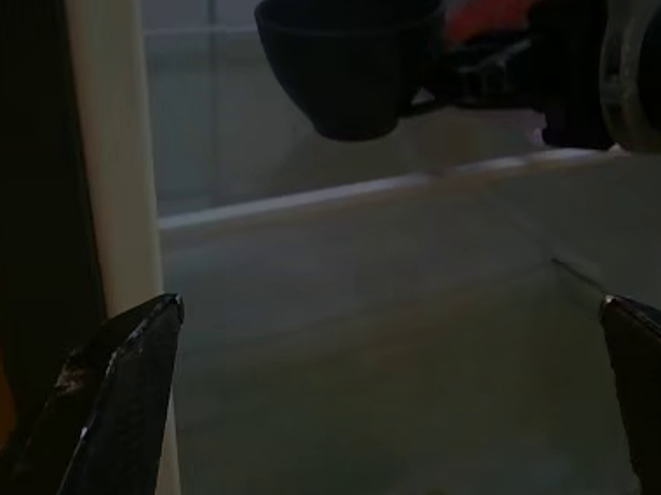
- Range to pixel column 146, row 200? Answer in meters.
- approximately 0.135m
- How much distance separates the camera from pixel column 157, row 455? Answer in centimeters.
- approximately 9.7cm
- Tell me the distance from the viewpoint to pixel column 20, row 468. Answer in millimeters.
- approximately 69mm
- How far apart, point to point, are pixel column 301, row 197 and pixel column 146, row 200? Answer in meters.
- approximately 0.171m
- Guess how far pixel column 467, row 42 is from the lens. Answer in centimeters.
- approximately 29.4cm
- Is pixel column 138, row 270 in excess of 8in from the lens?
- no
